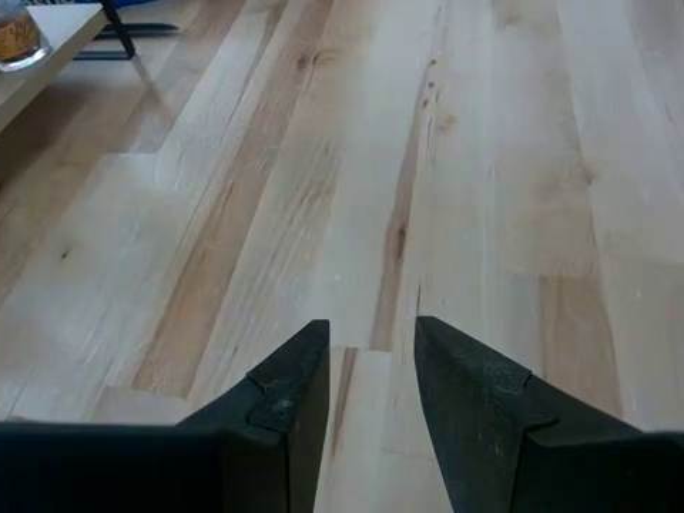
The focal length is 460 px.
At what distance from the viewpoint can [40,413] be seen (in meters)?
0.209

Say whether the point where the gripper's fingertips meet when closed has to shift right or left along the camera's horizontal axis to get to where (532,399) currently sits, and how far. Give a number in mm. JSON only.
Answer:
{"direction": "right", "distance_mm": 21}

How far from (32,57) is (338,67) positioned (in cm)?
22.4

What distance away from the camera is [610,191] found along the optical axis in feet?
0.794

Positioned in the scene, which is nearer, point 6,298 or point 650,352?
point 650,352

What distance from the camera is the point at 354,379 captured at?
7.87 inches

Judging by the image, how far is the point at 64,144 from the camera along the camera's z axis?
33.5 centimetres

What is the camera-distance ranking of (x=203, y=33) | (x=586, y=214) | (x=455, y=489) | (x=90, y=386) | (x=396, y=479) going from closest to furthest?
1. (x=455, y=489)
2. (x=396, y=479)
3. (x=90, y=386)
4. (x=586, y=214)
5. (x=203, y=33)

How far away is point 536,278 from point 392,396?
0.088 metres

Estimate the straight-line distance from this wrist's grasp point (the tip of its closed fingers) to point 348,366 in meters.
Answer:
0.098

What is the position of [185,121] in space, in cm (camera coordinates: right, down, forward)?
(-11.3, -9.7, 33.0)

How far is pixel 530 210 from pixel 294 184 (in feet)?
0.434

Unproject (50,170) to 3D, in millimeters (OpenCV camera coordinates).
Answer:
(-207, -61, 318)

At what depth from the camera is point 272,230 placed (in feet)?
0.845

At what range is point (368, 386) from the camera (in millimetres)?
197

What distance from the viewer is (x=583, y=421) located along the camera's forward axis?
0.198 ft

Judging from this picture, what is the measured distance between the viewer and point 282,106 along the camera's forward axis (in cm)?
32.5

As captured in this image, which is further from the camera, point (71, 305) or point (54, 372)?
point (71, 305)

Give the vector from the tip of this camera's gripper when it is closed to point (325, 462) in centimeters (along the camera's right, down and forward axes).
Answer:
(-1.3, 6.1, 7.1)

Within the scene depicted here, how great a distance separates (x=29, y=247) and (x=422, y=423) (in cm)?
25.3

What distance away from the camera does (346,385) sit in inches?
7.83

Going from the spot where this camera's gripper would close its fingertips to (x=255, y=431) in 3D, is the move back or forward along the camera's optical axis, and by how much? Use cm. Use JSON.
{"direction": "back", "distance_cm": 5.2}

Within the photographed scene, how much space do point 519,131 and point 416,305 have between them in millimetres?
134

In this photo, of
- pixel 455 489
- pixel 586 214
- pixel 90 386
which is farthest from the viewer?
pixel 586 214

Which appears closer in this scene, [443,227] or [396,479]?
[396,479]

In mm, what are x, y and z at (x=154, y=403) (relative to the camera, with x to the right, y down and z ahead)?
(-85, 67, 205)

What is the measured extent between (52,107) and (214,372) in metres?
0.296
